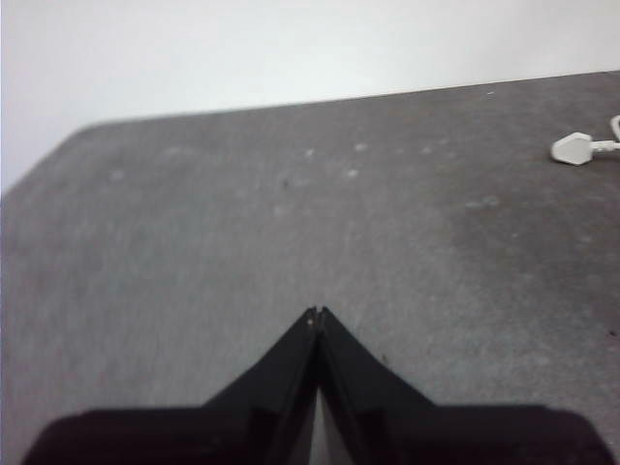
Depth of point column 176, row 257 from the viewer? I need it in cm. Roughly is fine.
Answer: Roughly 38 cm.
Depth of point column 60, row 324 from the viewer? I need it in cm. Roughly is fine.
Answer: Roughly 33 cm.
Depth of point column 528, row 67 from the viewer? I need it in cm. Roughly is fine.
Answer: Roughly 70 cm.
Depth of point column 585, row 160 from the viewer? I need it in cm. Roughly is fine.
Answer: Roughly 46 cm.
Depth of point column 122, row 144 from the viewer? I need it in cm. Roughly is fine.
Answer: Roughly 61 cm.
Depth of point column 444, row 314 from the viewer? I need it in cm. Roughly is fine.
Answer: Roughly 30 cm.
